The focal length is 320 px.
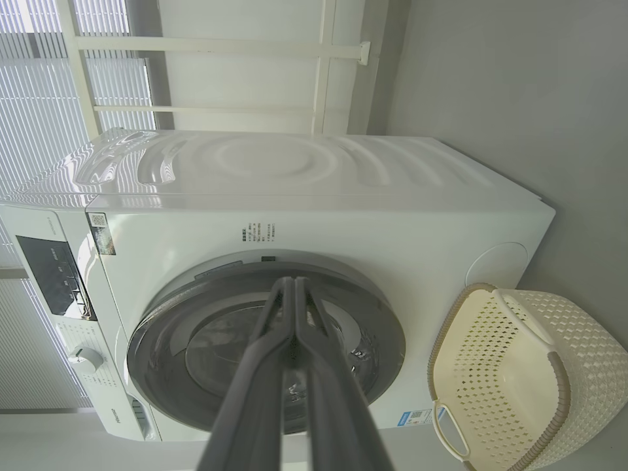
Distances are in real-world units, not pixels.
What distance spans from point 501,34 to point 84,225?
0.840 metres

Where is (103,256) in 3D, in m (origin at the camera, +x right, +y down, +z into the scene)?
(-0.304, 0.030, 0.435)

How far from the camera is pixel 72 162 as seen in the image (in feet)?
1.761

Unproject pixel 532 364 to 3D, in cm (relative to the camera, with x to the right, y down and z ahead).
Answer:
(39.7, 23.6, 59.9)

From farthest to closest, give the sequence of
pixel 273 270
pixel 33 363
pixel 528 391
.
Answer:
pixel 33 363 > pixel 528 391 > pixel 273 270

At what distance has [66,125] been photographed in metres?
1.353

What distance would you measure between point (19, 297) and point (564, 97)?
2427 mm

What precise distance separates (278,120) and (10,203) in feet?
3.745

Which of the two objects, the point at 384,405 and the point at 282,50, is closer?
the point at 384,405

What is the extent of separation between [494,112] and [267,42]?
0.875 m

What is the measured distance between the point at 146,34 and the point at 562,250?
4.650 ft

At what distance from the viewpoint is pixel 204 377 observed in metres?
0.594

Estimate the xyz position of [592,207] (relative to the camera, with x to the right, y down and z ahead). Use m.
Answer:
(0.409, -0.040, 0.506)

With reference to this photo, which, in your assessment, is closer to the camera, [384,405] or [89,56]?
[384,405]

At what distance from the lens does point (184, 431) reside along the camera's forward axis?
0.684 metres

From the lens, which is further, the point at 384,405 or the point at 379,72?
the point at 379,72

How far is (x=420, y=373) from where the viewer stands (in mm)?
696

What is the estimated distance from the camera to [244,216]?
1.456ft

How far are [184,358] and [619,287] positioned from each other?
676 mm

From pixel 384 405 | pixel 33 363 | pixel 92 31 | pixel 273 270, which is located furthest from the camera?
pixel 33 363

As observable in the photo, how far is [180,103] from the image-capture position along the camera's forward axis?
1.327 meters

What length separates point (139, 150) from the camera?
628 mm

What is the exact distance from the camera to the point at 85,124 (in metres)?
1.235
